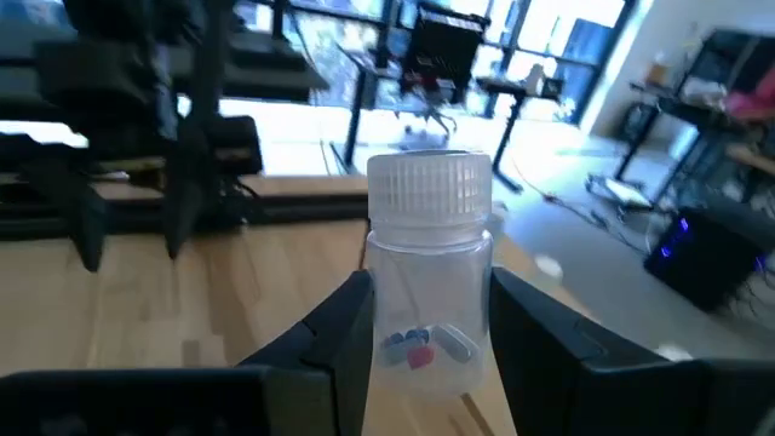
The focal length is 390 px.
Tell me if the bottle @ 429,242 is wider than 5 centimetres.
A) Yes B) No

B) No

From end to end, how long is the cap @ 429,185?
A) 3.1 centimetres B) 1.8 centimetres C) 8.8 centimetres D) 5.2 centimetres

A) 3.1 centimetres

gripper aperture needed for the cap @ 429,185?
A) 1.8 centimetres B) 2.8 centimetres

A) 1.8 centimetres

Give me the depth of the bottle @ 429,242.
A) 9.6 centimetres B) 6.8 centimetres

A) 9.6 centimetres

